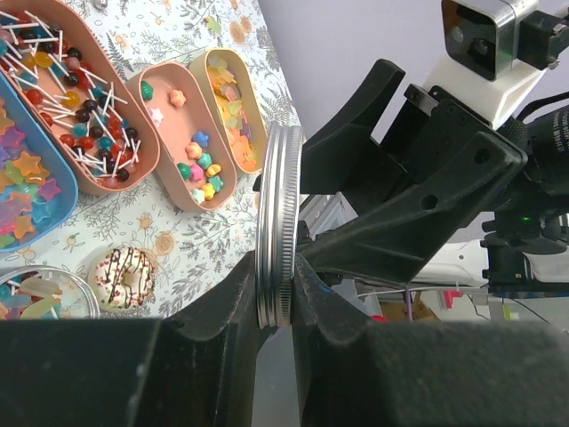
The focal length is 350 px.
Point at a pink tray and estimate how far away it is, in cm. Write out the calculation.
Location: (182, 122)
Edge pixels: (150, 68), (214, 208)
Apparent span = √((214 − 150)² + (208 − 68)²) = 154 px
Physical span ≈ 19.3 cm
Distance = focal length × physical span / apparent span = 350 × 19.3 / 154 = 43.9 cm
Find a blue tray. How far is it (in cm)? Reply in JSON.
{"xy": [40, 146], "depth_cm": 31.3}
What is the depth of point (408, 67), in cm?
66.4
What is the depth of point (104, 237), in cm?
38.2
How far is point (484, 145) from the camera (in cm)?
16.6
